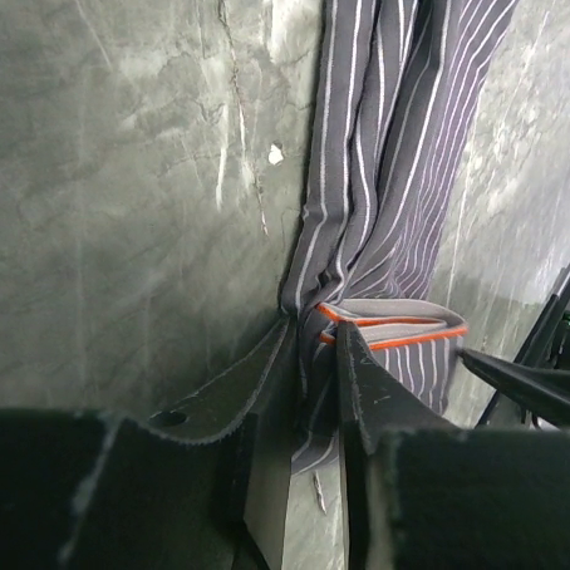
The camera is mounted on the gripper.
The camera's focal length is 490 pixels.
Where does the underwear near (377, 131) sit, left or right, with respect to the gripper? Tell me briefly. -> Right, that's it.
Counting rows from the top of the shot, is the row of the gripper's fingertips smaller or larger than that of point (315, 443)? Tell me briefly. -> The row number is smaller for the gripper's fingertips.
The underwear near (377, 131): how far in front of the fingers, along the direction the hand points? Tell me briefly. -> Approximately 5.0 centimetres.
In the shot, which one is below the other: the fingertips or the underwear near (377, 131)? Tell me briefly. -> In the shot, the fingertips are below the underwear near (377, 131).
